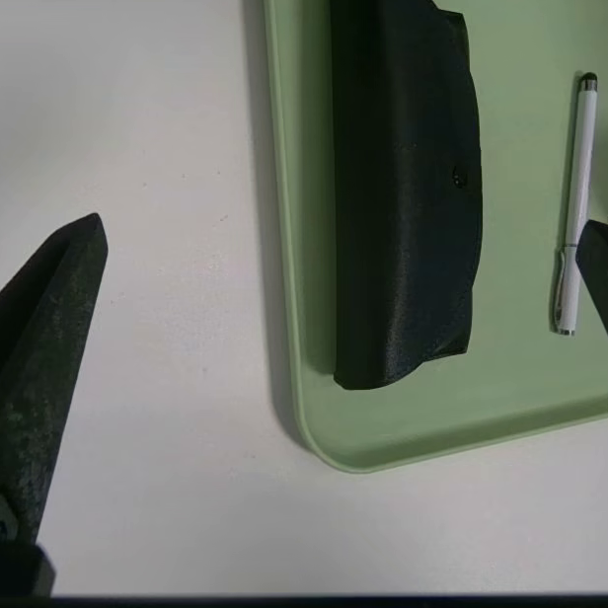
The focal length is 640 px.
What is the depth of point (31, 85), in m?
0.246
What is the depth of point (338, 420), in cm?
29.1
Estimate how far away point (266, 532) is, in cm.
28.0
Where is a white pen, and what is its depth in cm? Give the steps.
Position in the image: (587, 98)
Edge pixels: (563, 335), (591, 72)
Apparent size = √((591 - 563)² + (335 - 72)²) = 264 px
Real size ≈ 13.9 cm
Depth = focal length × real size / apparent size = 640 × 13.9 / 264 = 33.7 cm
